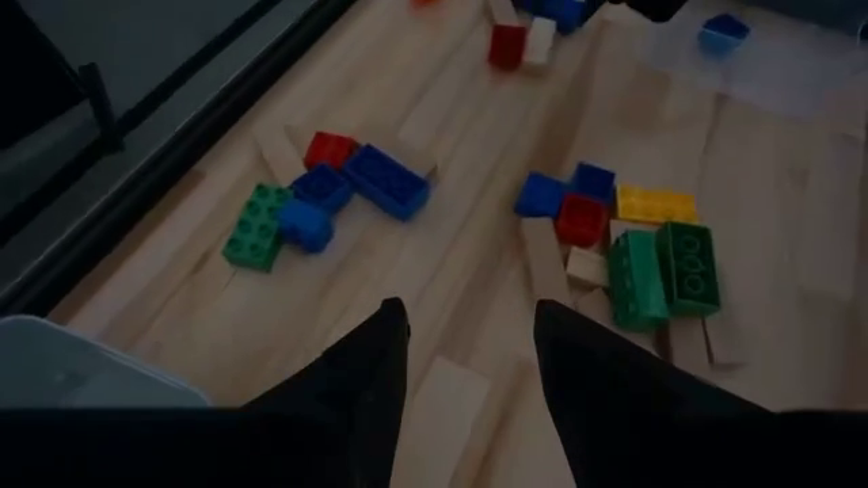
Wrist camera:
Judging by the image, how wide do you think the green block located at (640, 309) is? Answer: 32 millimetres
Can you estimate how long the green block located at (640, 309) is? Answer: 69 millimetres
How far does the green brick located at (251, 248) lie from the point of view of this shot? Answer: 311 millimetres
In this picture, how far from the camera is the green block located at (640, 309)? Answer: 276 millimetres
Depth reading at the tan wooden block located at (586, 263)? Answer: 325 millimetres
